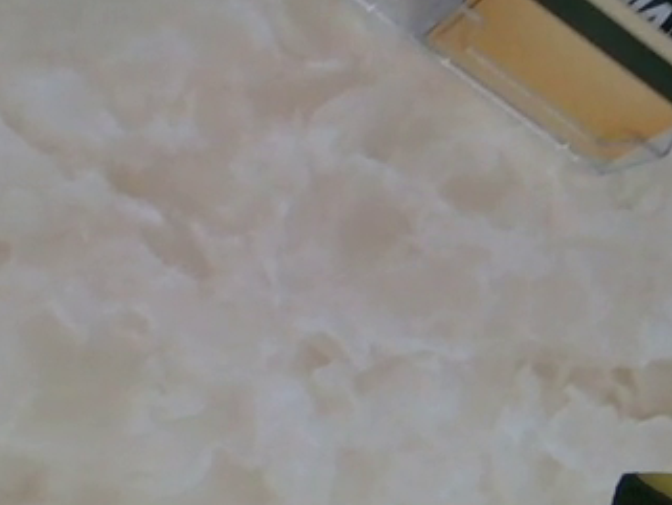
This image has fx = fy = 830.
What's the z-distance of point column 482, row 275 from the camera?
33.3cm
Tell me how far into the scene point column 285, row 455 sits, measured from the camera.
30.4cm
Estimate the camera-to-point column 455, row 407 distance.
33.0cm
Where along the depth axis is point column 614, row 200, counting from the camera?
35.5cm
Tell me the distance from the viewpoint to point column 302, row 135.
30.5cm
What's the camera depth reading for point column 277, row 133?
30.2cm
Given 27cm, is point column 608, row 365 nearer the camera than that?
nope
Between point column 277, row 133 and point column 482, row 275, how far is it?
9.8cm
